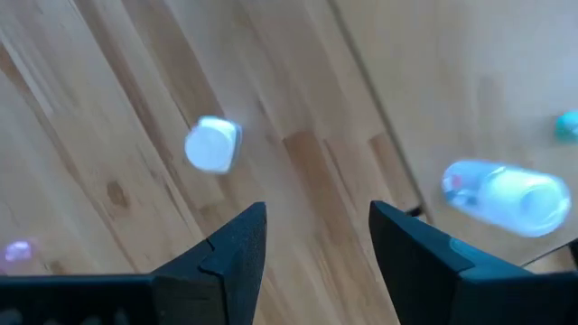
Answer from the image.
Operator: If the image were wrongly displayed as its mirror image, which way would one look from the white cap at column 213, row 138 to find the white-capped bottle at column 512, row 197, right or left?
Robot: left
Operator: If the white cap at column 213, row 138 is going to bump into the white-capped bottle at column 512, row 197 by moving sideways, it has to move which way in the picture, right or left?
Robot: right
